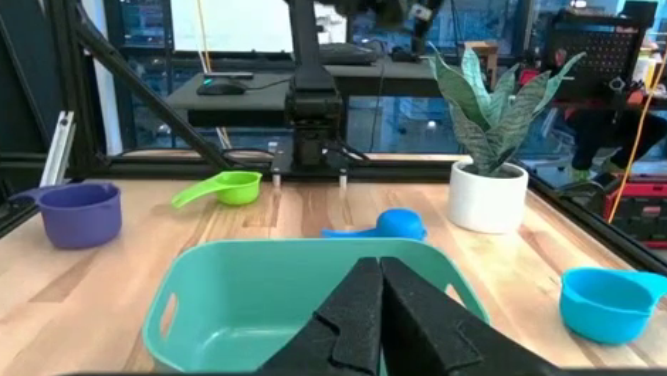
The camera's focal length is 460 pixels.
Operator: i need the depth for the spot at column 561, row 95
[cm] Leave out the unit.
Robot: 236
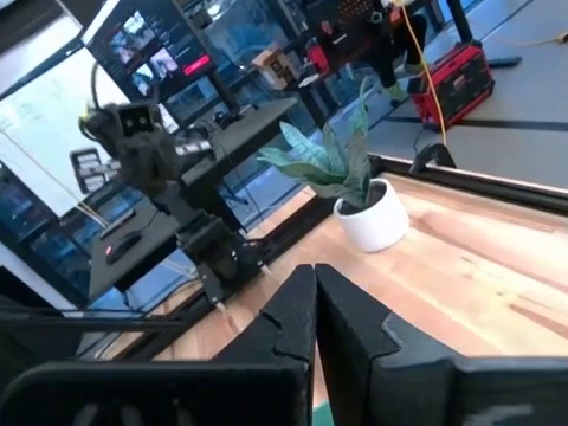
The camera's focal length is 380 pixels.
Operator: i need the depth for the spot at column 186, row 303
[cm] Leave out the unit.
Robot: 77
